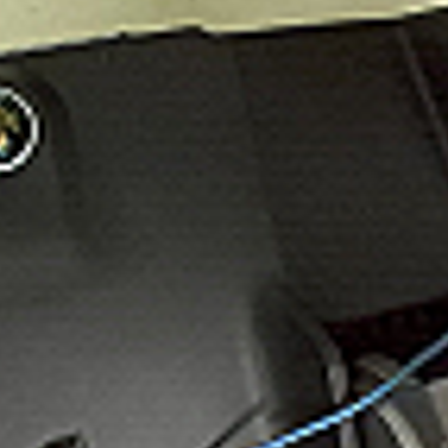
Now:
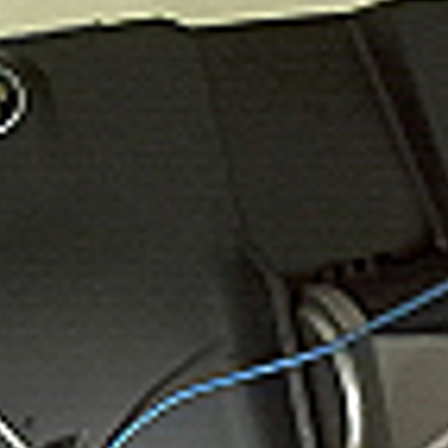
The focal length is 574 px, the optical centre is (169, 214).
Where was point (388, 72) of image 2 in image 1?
[442, 92]
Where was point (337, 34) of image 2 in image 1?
[384, 43]
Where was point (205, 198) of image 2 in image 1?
[244, 245]
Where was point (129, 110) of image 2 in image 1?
[157, 139]
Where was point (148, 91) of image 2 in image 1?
[179, 117]
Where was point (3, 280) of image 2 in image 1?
[12, 344]
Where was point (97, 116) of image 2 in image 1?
[121, 147]
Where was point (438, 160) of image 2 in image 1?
out of view
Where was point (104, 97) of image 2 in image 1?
[128, 124]
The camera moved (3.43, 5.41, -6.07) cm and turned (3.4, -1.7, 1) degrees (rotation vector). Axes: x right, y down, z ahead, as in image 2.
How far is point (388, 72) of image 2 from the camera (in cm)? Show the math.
In image 1: (442, 92)
Lens distortion: small
Corrected for the turn = (442, 92) rotated by (-3.4, 1.7, -1) degrees = (458, 121)
Parallax in x = 458 - 388 = 70 px
Pixels from centre = 458 - 169 = 289 px
Depth = (focal length × move right - pixels from centre × move ahead) / parallax = (574 × 3.43 - 289 × (-6.07)) / 70 = (1968.82 - (-1754.23)) / 70 = 3723.05 / 70 = 53.2 cm
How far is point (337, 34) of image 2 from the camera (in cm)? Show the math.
In image 1: (384, 43)
Lens distortion: small
Corrected for the turn = (384, 43) rotated by (-3.4, 1.7, -1) degrees = (397, 74)
Parallax in x = 397 - 337 = 60 px
Pixels from centre = 397 - 169 = 228 px
Depth = (focal length × move right - pixels from centre × move ahead) / parallax = (574 × 3.43 - 228 × (-6.07)) / 60 = (1968.82 - (-1383.96)) / 60 = 3352.78 / 60 = 55.9 cm
